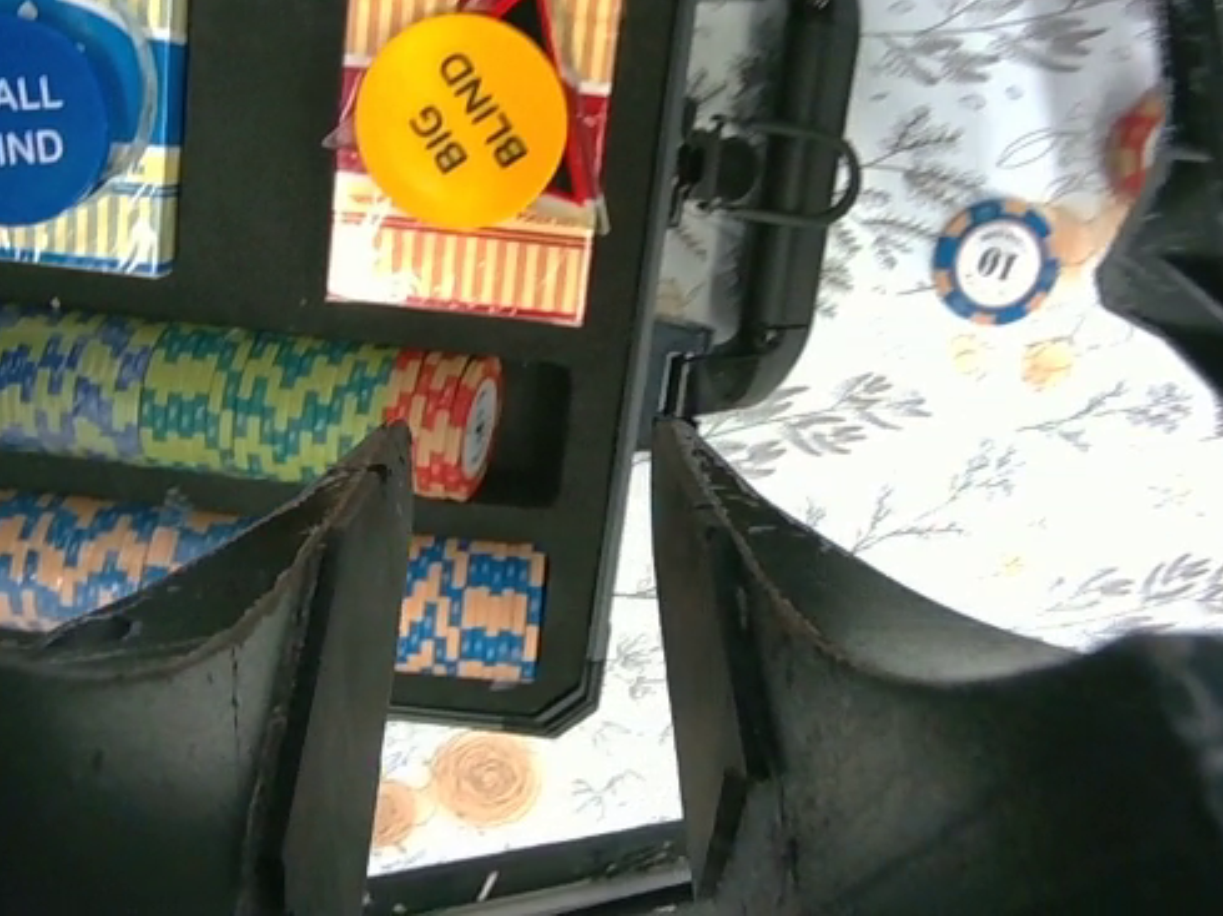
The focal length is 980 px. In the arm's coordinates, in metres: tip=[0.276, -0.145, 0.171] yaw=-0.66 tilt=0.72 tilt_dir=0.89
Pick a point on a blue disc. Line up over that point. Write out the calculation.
Blue disc: pixel (3, 106)
Spot straight below the gripper: (526, 336)
Gap right in the picture ≈ -0.119 m
Gap up in the picture ≈ 0.058 m
Picture right, in the arm's axes = (cos(yaw), sin(yaw)) = (cos(-0.66), sin(-0.66)) = (0.790, -0.613)
Picture up, in the arm's axes = (-sin(yaw), cos(yaw)) = (0.613, 0.790)
Move = gap right × picture right + gap up × picture up = -0.119 × (0.790, -0.613) + 0.058 × (0.613, 0.790) = (-0.058, 0.119) m
Goal = tip + move = (0.276, -0.145) + (-0.058, 0.119) = (0.218, -0.026) m
Length of the move = √((-0.058)² + 0.119²) = 0.132 m
Lined up before moving (within 0.02 m)? 0.132 ≥ 0.02, so no
